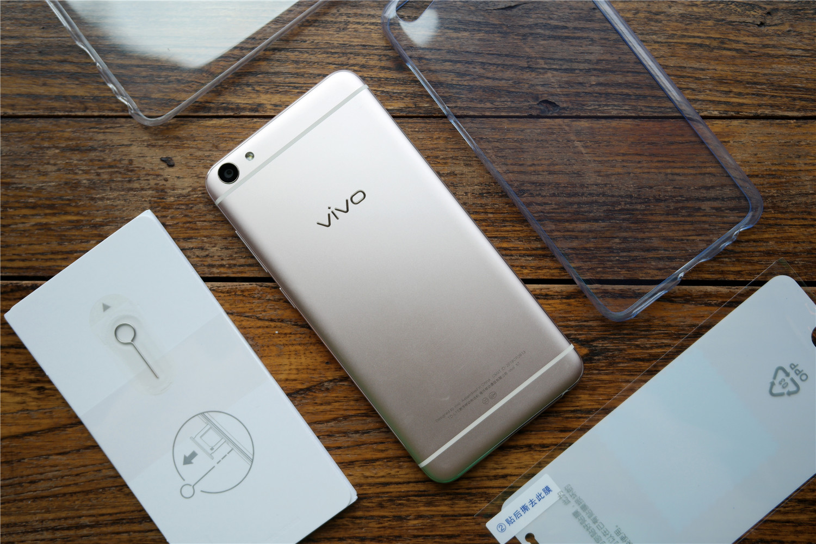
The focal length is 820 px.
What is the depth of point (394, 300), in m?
0.298
